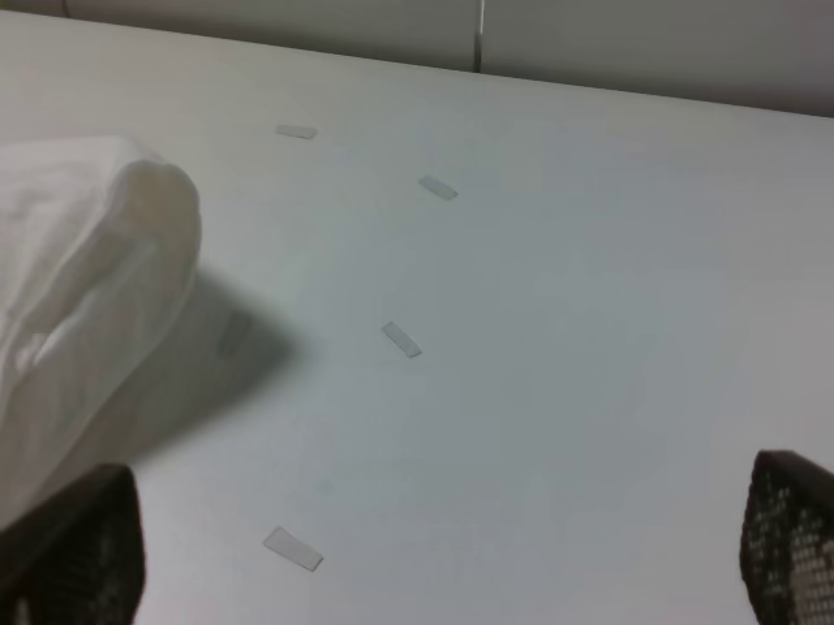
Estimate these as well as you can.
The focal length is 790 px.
sideways alignment to the white short sleeve @ (78, 275): 162 millimetres to the left
